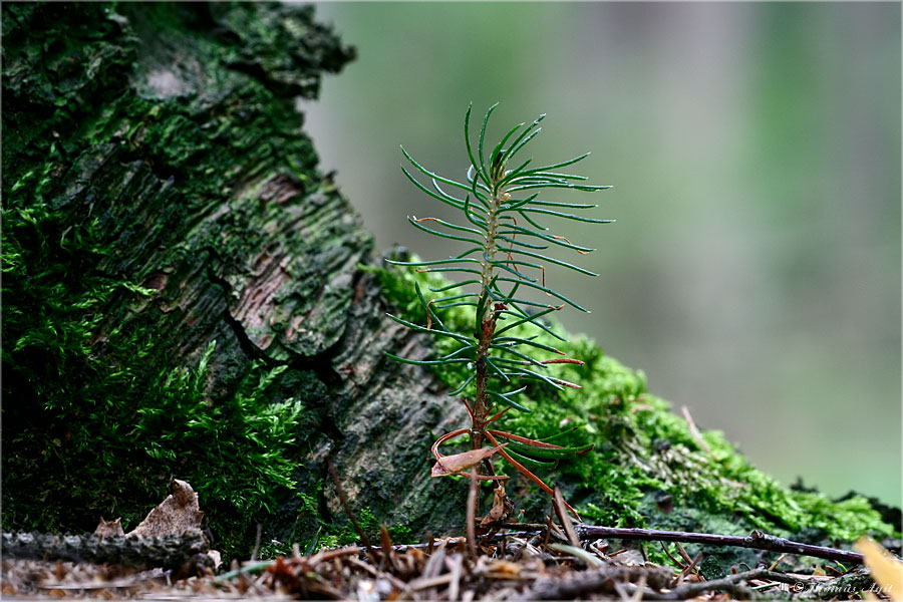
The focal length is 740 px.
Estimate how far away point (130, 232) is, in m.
0.164
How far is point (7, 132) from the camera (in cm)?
16.1
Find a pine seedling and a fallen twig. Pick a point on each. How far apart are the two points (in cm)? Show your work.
Pine seedling: at (499, 293), depth ~ 12.7 cm
Fallen twig: at (721, 539), depth ~ 13.4 cm
Gap across the image ~ 6.1 cm
Depth gap = 13.4 - 12.7 = 0.7 cm
Total distance = sqrt(gap across the image**2 + depth gap**2) = sqrt(6.1**2 + 0.7**2) = 6.1 cm
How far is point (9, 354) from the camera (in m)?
0.142
